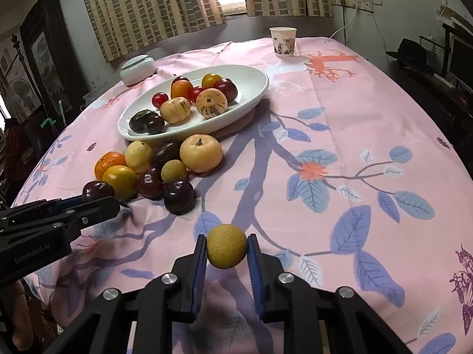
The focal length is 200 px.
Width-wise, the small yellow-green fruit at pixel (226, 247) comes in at 1 inch.
